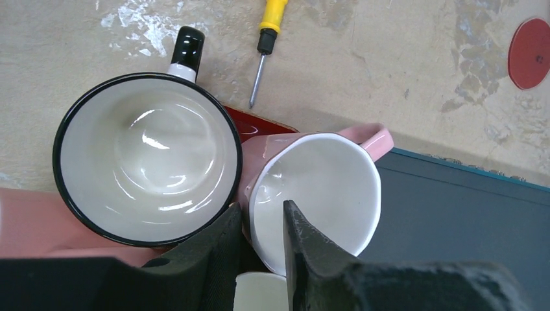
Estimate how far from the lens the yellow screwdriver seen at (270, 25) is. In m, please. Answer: Depth: 0.230 m.
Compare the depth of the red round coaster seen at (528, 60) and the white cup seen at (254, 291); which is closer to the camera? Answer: Closer: the white cup
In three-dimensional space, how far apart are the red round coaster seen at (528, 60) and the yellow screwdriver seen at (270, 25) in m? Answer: Just about 0.342 m.
